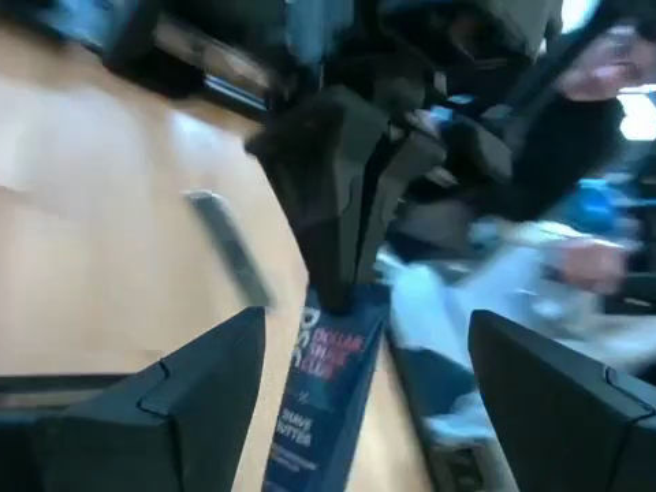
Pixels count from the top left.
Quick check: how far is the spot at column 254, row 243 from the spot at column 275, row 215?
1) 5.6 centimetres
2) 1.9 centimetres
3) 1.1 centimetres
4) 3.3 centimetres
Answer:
1)
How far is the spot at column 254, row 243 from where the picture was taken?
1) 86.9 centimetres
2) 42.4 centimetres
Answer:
2)
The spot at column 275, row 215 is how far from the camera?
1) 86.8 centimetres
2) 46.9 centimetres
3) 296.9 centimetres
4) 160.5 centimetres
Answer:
2)
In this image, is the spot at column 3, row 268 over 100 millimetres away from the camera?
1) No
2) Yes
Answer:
2)
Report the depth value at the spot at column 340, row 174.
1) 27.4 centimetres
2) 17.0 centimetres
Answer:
2)
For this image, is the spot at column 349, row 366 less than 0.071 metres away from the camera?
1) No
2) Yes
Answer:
1)
